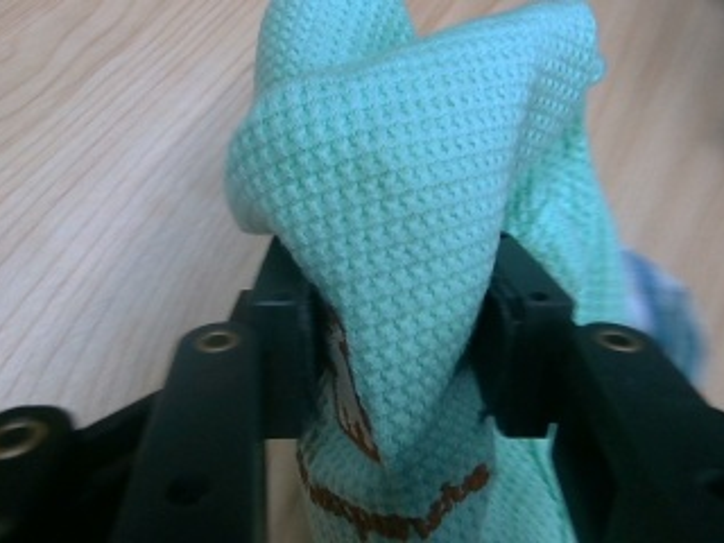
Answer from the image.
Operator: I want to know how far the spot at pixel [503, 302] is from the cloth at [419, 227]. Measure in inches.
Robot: About 0.7 inches
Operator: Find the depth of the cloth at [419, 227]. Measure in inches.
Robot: About 3.2 inches
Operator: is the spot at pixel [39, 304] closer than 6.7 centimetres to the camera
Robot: No
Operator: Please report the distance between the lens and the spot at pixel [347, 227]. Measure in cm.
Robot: About 8.1 centimetres
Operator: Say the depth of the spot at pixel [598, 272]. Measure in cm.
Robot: About 13.2 centimetres
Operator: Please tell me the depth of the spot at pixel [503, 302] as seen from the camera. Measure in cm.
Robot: About 8.2 centimetres
